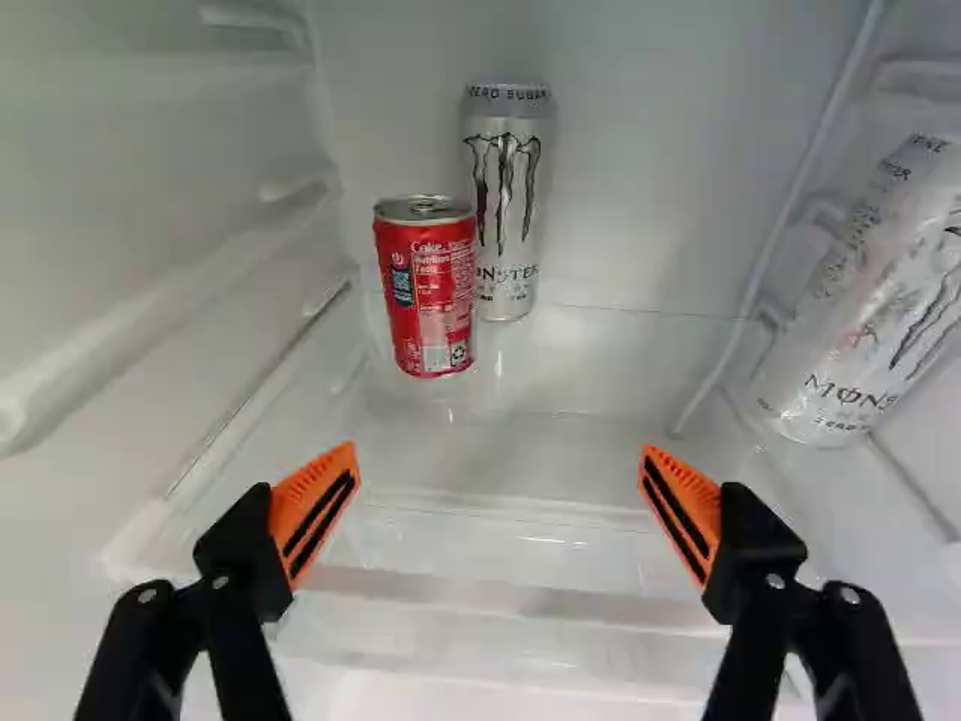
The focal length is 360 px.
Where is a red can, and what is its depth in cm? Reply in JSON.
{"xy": [428, 286], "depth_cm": 19.4}
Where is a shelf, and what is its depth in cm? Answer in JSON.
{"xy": [526, 451], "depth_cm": 39.9}
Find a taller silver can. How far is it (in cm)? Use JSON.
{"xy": [505, 203], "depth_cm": 23.1}
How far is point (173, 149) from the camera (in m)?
0.163
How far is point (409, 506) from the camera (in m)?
0.355
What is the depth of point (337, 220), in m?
0.303
